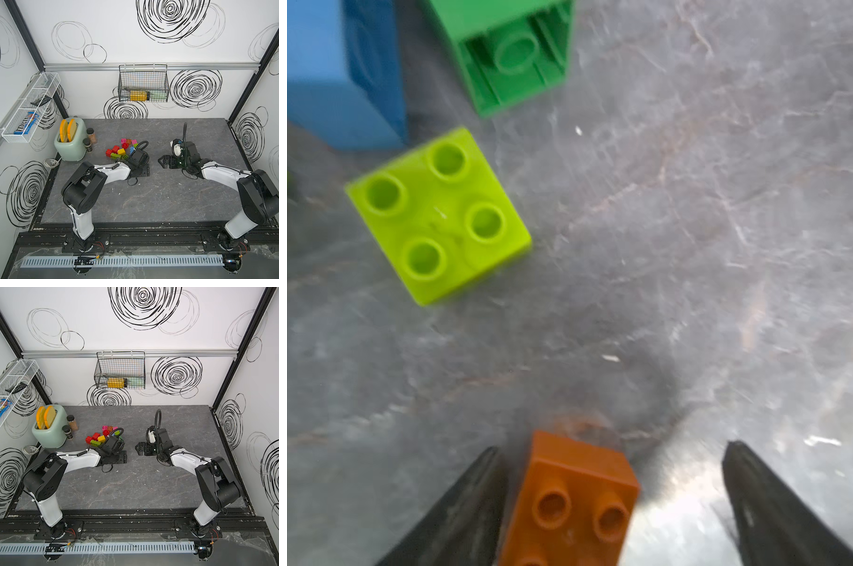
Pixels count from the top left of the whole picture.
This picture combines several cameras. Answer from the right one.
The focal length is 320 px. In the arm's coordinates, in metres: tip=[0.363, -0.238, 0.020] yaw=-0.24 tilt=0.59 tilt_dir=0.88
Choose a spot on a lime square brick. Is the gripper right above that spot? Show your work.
Lime square brick: pixel (439, 216)
Where the gripper would land: (611, 464)
Gap right in the image ≈ -0.047 m
Gap up in the image ≈ 0.066 m
Image right, in the arm's axes = (cos(yaw), sin(yaw)) = (cos(-0.24), sin(-0.24)) = (0.971, -0.238)
Image up, in the arm's axes = (-sin(yaw), cos(yaw)) = (0.238, 0.971)
Move = gap right * image right + gap up * image up = -0.047 * (0.971, -0.238) + 0.066 * (0.238, 0.971) = (-0.030, 0.075) m
Goal = tip + move = (0.363, -0.238) + (-0.030, 0.075) = (0.333, -0.163) m
Length of the move = sqrt((-0.030)^2 + 0.075^2) = 0.081 m
Lined up (within 0.02 m)? 0.081 >= 0.02, so no
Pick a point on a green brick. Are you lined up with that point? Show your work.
Green brick: pixel (514, 53)
Where the gripper would land: (611, 464)
Gap right in the image ≈ -0.030 m
Gap up in the image ≈ 0.111 m
Image right, in the arm's axes = (cos(yaw), sin(yaw)) = (cos(-0.24), sin(-0.24)) = (0.971, -0.238)
Image up, in the arm's axes = (-sin(yaw), cos(yaw)) = (0.238, 0.971)
Move = gap right * image right + gap up * image up = -0.030 * (0.971, -0.238) + 0.111 * (0.238, 0.971) = (-0.003, 0.115) m
Goal = tip + move = (0.363, -0.238) + (-0.003, 0.115) = (0.360, -0.123) m
Length of the move = sqrt((-0.003)^2 + 0.115^2) = 0.115 m
Lined up (within 0.02 m)? 0.115 >= 0.02, so no
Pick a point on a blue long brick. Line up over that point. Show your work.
Blue long brick: pixel (308, 73)
Where the gripper would land: (611, 464)
Gap right in the image ≈ -0.069 m
Gap up in the image ≈ 0.089 m
Image right, in the arm's axes = (cos(yaw), sin(yaw)) = (cos(-0.24), sin(-0.24)) = (0.971, -0.238)
Image up, in the arm's axes = (-sin(yaw), cos(yaw)) = (0.238, 0.971)
Move = gap right * image right + gap up * image up = -0.069 * (0.971, -0.238) + 0.089 * (0.238, 0.971) = (-0.046, 0.103) m
Goal = tip + move = (0.363, -0.238) + (-0.046, 0.103) = (0.317, -0.135) m
Length of the move = sqrt((-0.046)^2 + 0.103^2) = 0.113 m
Lined up before the move (within 0.02 m)? 0.113 >= 0.02, so no
